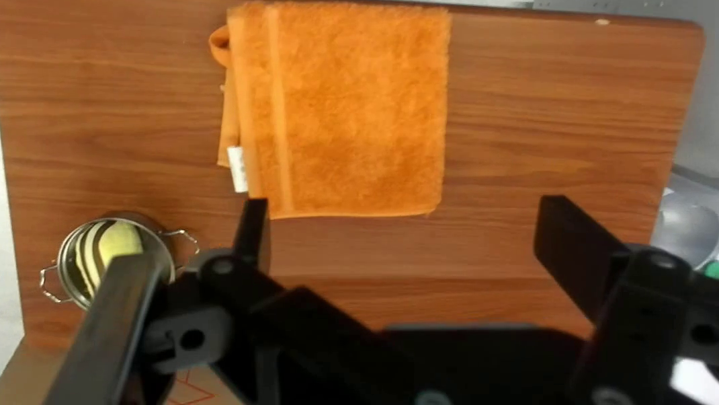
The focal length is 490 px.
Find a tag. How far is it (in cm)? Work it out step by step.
Pixel: (234, 151)
Edge pixels: (233, 146), (241, 192)
Size in pixels = √((241 − 233)² + (192 − 146)²) = 47 px
Real size ≈ 4.0 cm
Depth = focal length × real size / size in pixels = 490 × 4.0 / 47 = 41.7 cm
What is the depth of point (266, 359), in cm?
9.6
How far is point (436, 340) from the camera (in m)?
0.093
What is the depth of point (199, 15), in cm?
38.9
